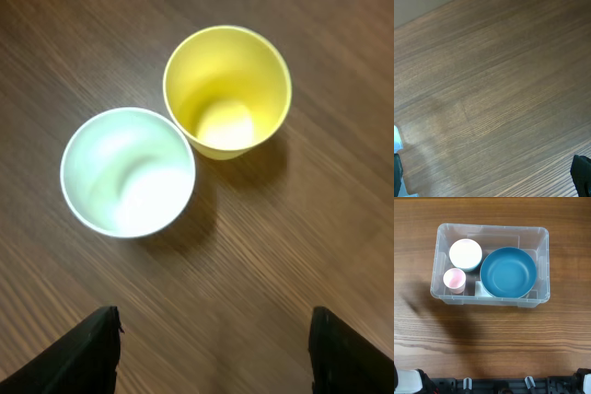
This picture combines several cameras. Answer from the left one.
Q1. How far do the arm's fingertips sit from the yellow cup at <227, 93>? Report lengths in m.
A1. 0.223 meters

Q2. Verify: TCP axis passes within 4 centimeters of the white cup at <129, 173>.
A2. No

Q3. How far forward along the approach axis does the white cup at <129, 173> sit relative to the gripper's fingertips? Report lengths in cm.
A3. 19.7 centimeters

